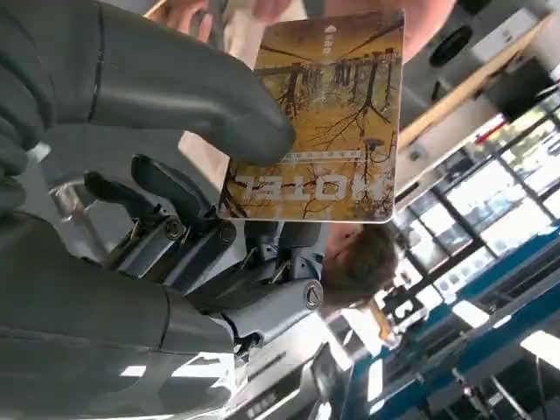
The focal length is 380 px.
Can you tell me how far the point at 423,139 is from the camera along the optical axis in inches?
108.41

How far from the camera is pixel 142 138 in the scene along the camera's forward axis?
6.817 feet

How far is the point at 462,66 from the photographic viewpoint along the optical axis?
250.0cm

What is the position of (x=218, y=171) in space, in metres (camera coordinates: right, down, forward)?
(-0.146, -0.092, 0.901)

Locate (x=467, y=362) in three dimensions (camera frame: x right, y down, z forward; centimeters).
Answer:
(178.8, 145.6, 354.0)

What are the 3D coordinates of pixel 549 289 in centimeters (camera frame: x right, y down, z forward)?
(250.8, 73.8, 344.8)

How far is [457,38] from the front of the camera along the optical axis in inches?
95.70

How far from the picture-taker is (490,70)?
2.462m

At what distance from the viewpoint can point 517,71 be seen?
2.575 metres

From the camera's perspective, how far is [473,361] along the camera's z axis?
3.554 m

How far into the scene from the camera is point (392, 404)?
3.838 m

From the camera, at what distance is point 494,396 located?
5.694 ft
